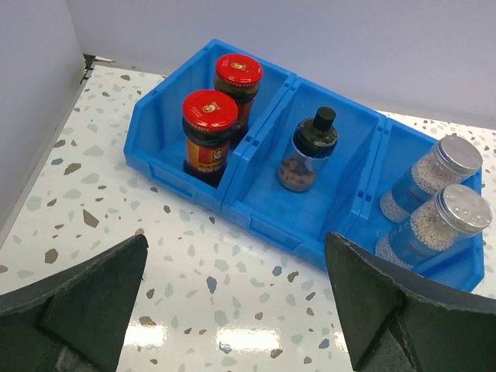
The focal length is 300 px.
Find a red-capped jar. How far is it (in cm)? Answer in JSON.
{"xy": [209, 110], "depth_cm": 35.6}
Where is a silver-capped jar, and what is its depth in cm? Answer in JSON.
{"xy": [455, 215], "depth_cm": 31.7}
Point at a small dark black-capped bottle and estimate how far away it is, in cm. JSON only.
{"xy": [312, 143], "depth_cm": 39.8}
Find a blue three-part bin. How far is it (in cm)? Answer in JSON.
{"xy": [369, 159], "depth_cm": 39.9}
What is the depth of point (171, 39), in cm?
56.6
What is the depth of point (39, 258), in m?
0.358
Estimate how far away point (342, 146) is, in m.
0.519
